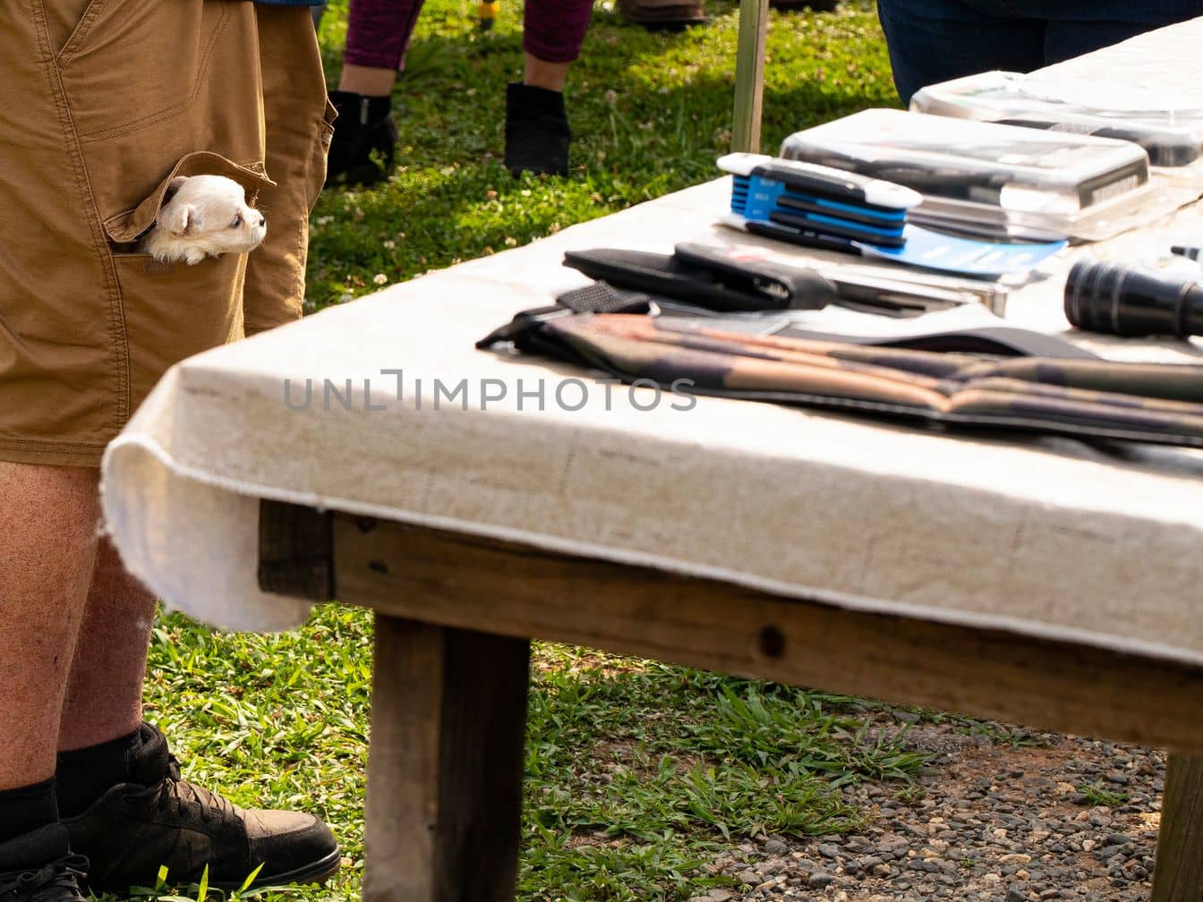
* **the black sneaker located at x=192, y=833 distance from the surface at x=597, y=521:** 0.97 metres.
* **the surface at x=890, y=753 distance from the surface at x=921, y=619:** 1.17 metres.
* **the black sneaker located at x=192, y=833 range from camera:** 2.32 metres.
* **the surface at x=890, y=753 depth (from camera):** 2.60 metres.
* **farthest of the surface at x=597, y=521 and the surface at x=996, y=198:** The surface at x=996, y=198.
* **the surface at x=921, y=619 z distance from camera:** 1.47 metres.
